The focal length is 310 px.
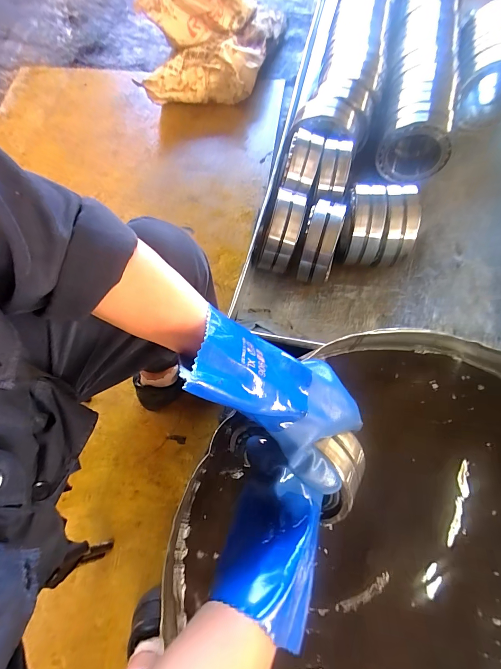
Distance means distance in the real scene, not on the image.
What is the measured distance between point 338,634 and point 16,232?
1.695 feet

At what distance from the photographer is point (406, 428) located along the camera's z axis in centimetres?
43.5

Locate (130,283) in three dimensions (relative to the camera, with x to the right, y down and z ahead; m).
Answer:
(-0.108, -0.045, 0.281)

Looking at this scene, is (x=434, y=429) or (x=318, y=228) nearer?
(x=434, y=429)

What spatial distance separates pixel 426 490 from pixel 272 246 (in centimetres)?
47.5

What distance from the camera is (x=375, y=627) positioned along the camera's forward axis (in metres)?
0.36

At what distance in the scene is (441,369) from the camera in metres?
0.45

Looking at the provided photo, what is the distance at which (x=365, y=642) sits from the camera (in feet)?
1.18

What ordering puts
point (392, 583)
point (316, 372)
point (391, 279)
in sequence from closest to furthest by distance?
point (316, 372) → point (392, 583) → point (391, 279)

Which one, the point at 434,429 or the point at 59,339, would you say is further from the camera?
the point at 434,429

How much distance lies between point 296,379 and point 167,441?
514 mm

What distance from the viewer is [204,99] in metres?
1.06

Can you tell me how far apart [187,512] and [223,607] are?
16.2cm

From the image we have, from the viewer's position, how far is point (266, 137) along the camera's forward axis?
987 mm

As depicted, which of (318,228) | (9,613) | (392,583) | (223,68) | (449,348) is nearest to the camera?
(9,613)

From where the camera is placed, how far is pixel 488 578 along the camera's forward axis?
1.218 ft

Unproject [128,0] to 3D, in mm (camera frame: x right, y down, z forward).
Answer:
(-519, -1417, 1329)

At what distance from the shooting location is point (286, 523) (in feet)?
1.00

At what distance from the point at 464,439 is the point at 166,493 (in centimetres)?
57.9

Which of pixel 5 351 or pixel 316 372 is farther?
pixel 316 372

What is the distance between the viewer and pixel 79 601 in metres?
0.63

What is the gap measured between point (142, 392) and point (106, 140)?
2.932 ft

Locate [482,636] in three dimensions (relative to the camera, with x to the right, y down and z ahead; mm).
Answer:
(261, 340, 352)
